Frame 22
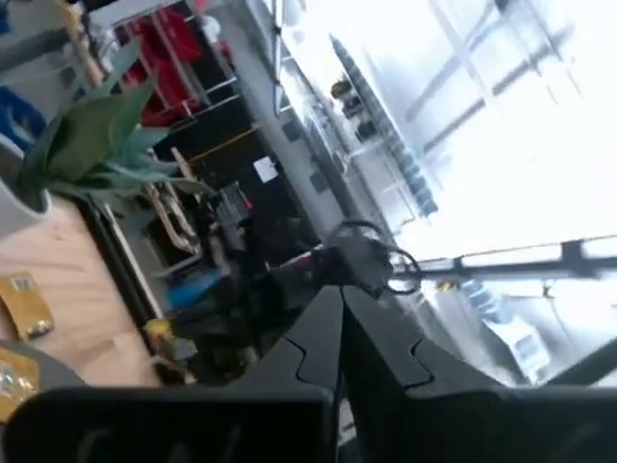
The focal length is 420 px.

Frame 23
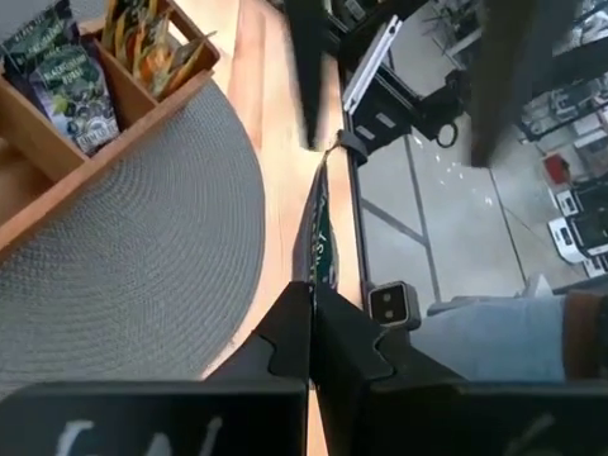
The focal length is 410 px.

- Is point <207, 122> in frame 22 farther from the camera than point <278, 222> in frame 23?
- Yes.
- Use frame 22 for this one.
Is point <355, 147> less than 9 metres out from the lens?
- Yes.
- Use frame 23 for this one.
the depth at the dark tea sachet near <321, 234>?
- 0.12 metres.
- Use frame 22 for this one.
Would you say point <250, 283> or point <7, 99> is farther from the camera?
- Point <7, 99>.
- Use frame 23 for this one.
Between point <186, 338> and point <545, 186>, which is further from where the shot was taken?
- Point <545, 186>.
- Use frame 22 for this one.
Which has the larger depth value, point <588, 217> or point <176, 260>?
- Point <176, 260>.
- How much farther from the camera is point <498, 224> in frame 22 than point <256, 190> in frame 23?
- 3.34 metres.
